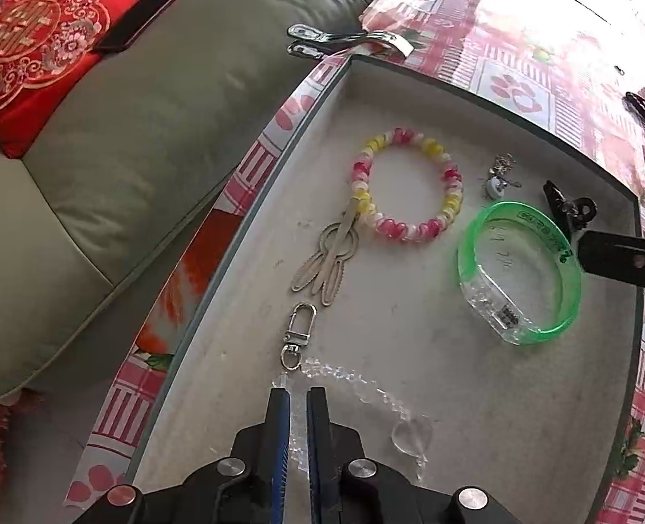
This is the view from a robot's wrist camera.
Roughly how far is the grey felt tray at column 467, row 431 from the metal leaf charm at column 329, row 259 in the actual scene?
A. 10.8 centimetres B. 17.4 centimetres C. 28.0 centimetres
A.
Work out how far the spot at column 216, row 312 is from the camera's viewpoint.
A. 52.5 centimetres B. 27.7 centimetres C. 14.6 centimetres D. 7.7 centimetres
C.
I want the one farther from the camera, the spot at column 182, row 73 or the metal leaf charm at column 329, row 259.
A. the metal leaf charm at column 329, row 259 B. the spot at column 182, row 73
B.
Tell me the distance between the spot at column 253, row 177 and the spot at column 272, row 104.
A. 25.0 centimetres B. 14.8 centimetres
A.
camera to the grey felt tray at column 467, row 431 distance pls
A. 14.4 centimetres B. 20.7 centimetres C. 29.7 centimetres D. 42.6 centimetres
A.
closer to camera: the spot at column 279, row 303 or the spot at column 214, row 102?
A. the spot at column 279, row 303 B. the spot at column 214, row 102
A.
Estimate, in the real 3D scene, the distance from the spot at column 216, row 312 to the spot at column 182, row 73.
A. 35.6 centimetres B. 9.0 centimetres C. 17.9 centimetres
A.
